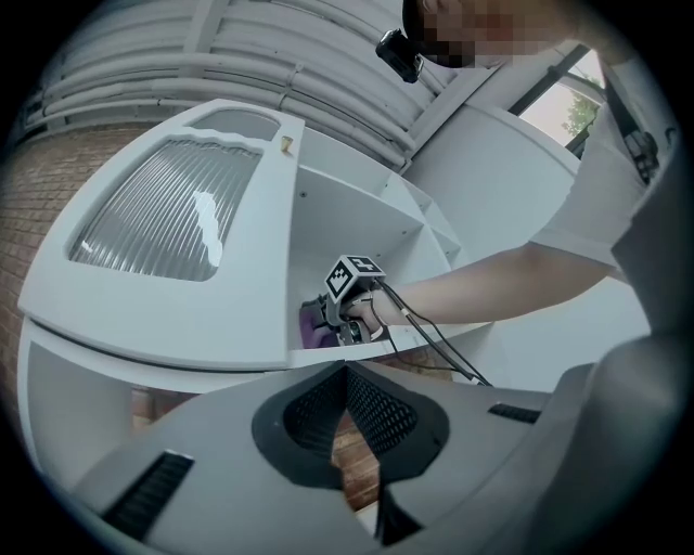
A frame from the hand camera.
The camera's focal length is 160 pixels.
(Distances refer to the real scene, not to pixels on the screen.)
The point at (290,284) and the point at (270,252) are 29 cm apart.
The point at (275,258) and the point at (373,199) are 31 cm apart.
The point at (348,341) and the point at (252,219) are 23 cm apart.
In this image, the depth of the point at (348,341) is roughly 27 cm.
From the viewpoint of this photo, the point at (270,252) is 14 cm away.
